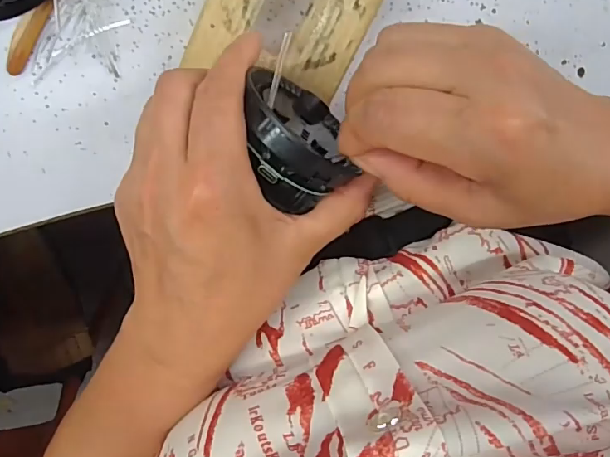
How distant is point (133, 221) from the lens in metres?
0.21

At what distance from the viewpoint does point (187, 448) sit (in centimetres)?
20.8

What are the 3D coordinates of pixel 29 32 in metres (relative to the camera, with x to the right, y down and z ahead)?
(-0.164, -0.119, 0.258)

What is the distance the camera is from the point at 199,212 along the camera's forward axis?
7.52 inches

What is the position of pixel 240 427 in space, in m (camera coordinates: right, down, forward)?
(-0.027, 0.083, 0.201)

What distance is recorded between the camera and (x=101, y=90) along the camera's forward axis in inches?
11.42

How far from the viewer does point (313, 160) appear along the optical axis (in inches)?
7.93

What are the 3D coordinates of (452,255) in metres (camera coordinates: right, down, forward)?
(0.079, 0.014, 0.264)

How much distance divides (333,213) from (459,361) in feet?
0.28

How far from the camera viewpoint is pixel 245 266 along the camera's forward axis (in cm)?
20.5

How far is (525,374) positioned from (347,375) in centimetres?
7.2

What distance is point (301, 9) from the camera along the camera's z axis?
28.4 centimetres

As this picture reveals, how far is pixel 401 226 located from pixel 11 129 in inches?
10.08

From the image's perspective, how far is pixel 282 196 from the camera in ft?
0.71

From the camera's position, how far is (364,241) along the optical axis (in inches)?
11.33
